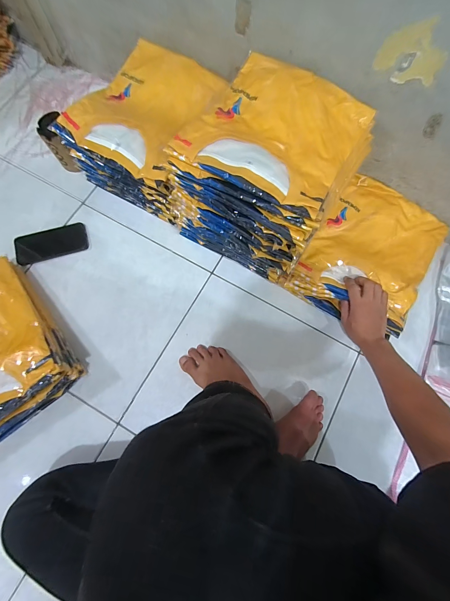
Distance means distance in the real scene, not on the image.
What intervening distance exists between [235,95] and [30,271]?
0.611 m

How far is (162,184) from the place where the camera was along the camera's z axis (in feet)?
1.779

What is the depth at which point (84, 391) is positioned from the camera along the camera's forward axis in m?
0.596

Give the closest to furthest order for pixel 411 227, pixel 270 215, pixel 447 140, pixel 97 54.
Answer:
pixel 270 215, pixel 447 140, pixel 411 227, pixel 97 54

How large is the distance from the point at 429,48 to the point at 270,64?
267 mm

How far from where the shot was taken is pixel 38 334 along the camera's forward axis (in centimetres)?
54.0

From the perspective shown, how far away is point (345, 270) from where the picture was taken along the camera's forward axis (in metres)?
0.612

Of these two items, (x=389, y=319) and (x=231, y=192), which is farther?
(x=389, y=319)

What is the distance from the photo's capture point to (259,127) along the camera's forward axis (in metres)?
0.513

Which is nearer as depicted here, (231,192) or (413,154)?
(231,192)

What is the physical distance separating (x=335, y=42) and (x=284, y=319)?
537 mm

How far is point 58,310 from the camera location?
0.629m

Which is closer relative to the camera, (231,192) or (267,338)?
(231,192)

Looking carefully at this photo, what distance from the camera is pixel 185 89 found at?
2.027ft

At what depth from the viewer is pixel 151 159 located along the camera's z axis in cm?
53.9

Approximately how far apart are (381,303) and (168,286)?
0.486m

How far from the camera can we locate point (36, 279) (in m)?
0.637

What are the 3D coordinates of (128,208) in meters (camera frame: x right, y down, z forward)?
(-0.256, -0.245, 0.717)

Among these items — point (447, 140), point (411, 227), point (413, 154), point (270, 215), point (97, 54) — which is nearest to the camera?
point (270, 215)

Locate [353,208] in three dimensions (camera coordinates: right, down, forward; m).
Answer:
(0.311, -0.224, 0.656)

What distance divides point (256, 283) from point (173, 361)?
281 millimetres

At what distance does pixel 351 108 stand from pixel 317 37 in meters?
0.132

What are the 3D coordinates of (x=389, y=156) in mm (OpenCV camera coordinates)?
(364, -319, 597)
